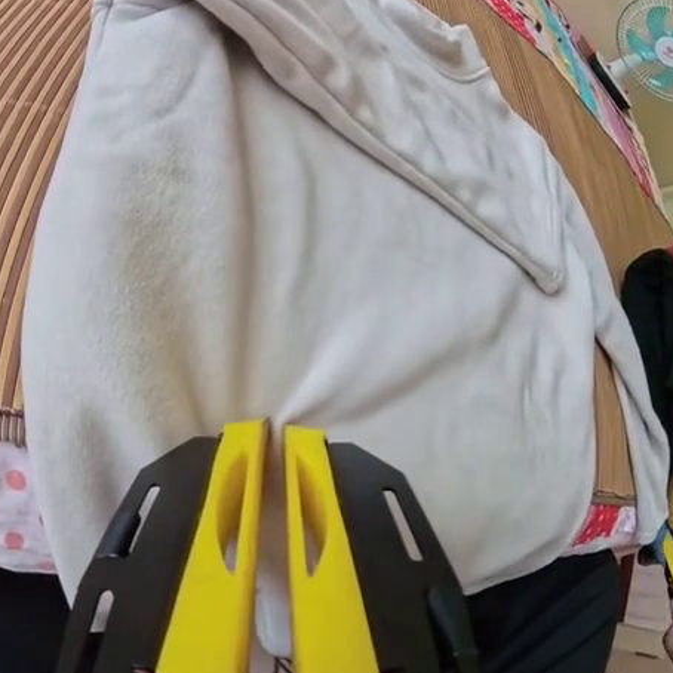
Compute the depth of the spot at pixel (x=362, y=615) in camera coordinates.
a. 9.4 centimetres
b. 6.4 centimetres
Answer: b
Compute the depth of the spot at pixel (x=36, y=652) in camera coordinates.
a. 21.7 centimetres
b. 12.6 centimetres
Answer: b
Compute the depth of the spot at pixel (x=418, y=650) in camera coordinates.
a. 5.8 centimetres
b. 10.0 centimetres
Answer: a
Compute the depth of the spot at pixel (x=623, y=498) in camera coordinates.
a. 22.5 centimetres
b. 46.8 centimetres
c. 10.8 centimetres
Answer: b
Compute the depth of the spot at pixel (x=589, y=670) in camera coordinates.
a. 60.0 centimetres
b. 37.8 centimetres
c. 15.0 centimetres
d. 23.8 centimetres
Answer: b
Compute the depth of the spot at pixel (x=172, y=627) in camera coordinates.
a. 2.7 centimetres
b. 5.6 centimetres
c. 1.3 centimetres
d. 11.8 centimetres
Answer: b
